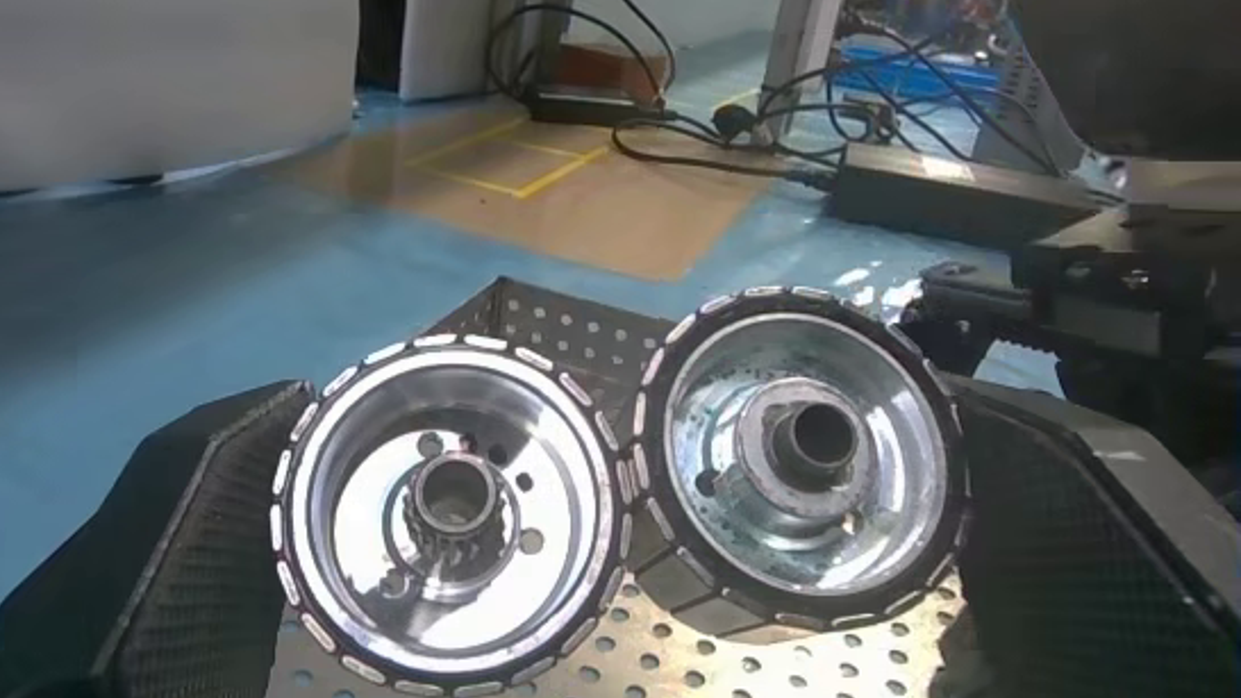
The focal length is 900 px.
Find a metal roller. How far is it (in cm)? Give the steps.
Position in the image: (451, 510)
Edges: (414, 342), (482, 692)
Apparent span = √((482 − 414)² + (692 − 342)²) = 357 px
Real span ≈ 3.5 cm
Distance = focal length × real span ÷ apparent span = 900 × 3.5 ÷ 357 = 8.8 cm
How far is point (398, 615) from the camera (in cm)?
8.7
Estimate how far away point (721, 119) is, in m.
0.951
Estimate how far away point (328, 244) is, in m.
0.554
